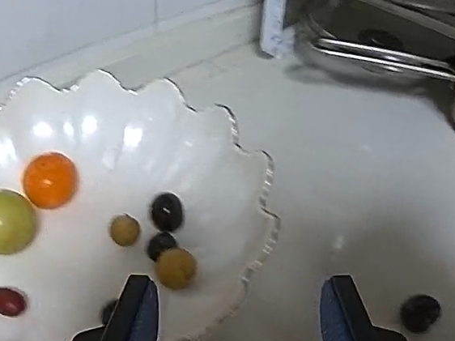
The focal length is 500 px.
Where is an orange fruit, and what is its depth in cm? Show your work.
Position in the image: (52, 179)
Opposite edges: (30, 160), (71, 201)
Size in pixels = sqrt((71 - 30)^2 + (201 - 160)^2) = 58 px
Real size: about 4.5 cm
Distance from the camera = focal length * real size / size in pixels = 500 * 4.5 / 58 = 38.8 cm
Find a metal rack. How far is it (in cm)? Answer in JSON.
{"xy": [440, 14], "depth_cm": 42.8}
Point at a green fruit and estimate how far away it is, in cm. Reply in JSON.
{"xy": [4, 221], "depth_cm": 31.5}
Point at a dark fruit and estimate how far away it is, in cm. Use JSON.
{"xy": [421, 311], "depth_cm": 31.2}
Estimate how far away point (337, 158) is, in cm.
46.1
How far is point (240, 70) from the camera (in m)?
0.572
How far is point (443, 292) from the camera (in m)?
0.348
